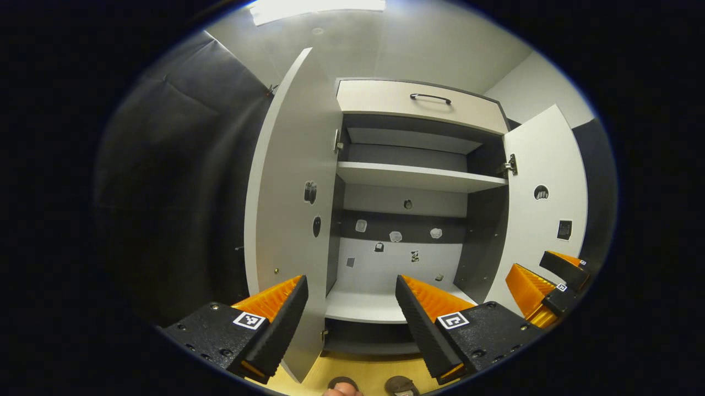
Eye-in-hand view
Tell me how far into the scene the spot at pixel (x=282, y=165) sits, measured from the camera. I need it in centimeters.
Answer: 18.0 centimeters
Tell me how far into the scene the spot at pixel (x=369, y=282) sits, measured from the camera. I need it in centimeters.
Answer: 62.9 centimeters
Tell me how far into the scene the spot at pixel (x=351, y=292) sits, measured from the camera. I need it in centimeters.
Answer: 59.1 centimeters
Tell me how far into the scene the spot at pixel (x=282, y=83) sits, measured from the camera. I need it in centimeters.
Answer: 15.5 centimeters
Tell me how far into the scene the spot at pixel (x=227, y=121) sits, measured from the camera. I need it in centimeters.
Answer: 48.9 centimeters
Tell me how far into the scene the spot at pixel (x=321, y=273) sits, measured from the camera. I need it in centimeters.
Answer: 37.7 centimeters
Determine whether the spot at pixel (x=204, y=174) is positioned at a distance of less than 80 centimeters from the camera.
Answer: Yep
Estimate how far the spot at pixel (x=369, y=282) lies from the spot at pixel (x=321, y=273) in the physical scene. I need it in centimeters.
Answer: 33.8 centimeters
